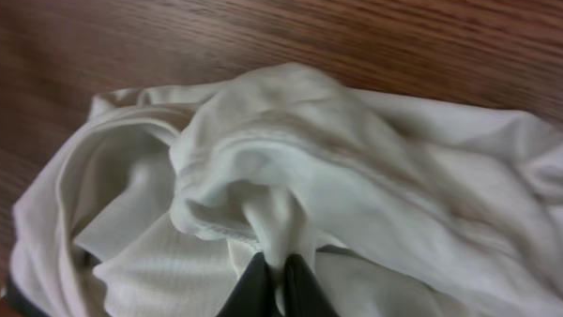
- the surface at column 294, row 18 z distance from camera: 12.6 centimetres
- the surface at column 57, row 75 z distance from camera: 16.5 centimetres
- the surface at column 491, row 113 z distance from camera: 11.2 centimetres
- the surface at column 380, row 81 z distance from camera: 12.4 centimetres
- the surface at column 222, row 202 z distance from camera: 10.5 centimetres
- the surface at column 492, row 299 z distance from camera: 10.5 centimetres
